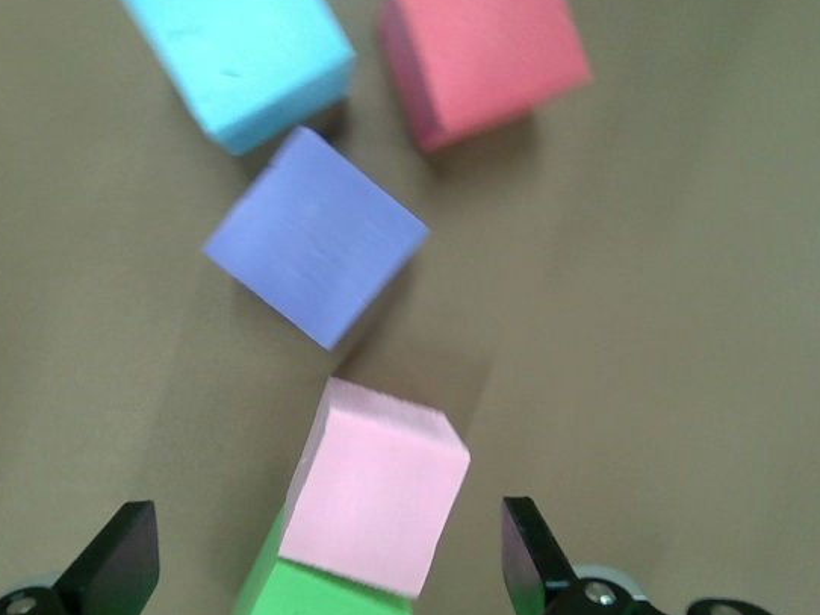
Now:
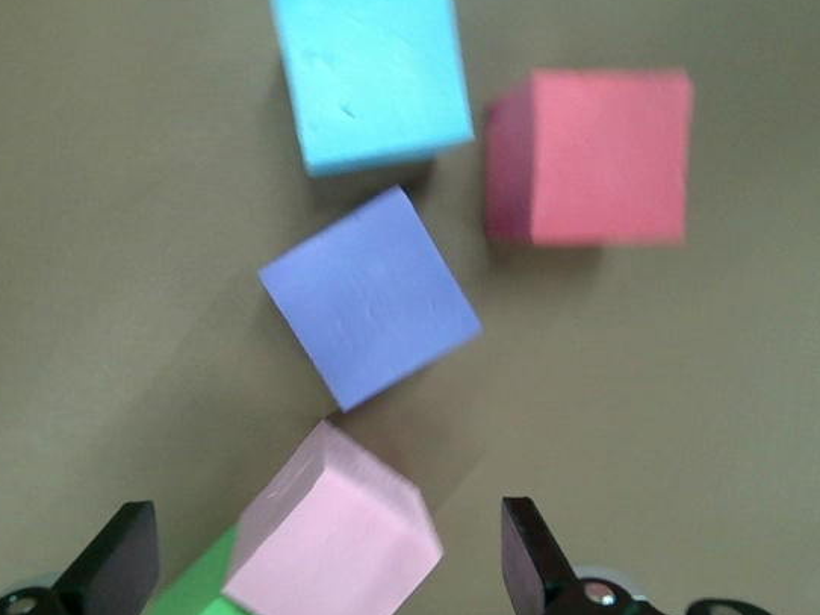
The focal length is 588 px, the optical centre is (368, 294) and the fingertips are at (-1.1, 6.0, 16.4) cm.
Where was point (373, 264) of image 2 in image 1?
[305, 206]
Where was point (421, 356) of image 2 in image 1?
[380, 274]
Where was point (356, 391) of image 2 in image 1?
[333, 329]
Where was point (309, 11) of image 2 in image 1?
out of view
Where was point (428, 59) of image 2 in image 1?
out of view
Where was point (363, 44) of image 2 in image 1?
[221, 6]
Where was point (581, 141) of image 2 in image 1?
[456, 19]
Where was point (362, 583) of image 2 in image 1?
[406, 509]
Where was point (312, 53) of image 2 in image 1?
[178, 32]
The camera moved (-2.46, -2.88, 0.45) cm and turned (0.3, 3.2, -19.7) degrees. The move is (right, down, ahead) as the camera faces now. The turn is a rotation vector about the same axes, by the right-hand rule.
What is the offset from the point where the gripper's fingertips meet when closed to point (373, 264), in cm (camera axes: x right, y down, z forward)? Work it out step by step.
In image 1: (305, 206)
Lens distortion: small
Corrected for the turn = (305, 206) rotated by (-0.3, -3.2, 19.7) degrees = (305, 187)
Disparity in y = 187 − 264 = -77 px
Pixels from centre = 187 − 294 = -107 px
Depth = (focal length × move down − pixels from centre × move ahead) / disparity = (588 × (-2.88) − (-107) × 0.45) / (-77) = (-1693.44 − (-48.15)) / (-77) = -1645.29 / (-77) = 21.4 cm
Right of the camera = (x − centre x) × depth / focal length = (373 − 368) × 21.4 / 588 = 0.2 cm
Down from the camera = (y − centre y) × depth / focal length = (264 − 294) × 21.4 / 588 = -1.1 cm
From the fingertips = (right, down, depth) − fingertips = (0.2, -1.1, 21.4) − (-1.1, 6.0, 16.4) = (1.3, -7.1, 5.0) cm
Between the fingers? no
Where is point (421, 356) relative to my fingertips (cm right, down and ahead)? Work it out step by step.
In image 1: (380, 274)
Lens distortion: small
Corrected for the turn = (380, 274) rotated by (-0.3, -3.2, 19.7) degrees = (353, 277)
Disparity in y = 277 − 356 = -79 px
Pixels from centre = 277 − 294 = -17 px
Depth = (focal length × move down − pixels from centre × move ahead) / disparity = (588 × (-2.88) − (-17) × 0.45) / (-79) = (-1693.44 − (-7.65)) / (-79) = -1685.79 / (-79) = 21.3 cm
Right of the camera = (x − centre x) × depth / focal length = (421 − 368) × 21.3 / 588 = 1.9 cm
Down from the camera = (y − centre y) × depth / focal length = (356 − 294) × 21.3 / 588 = 2.2 cm
From the fingertips = (right, down, depth) − fingertips = (1.9, 2.2, 21.3) − (-1.1, 6.0, 16.4) = (3.0, -3.8, 4.9) cm
Between the fingers? no
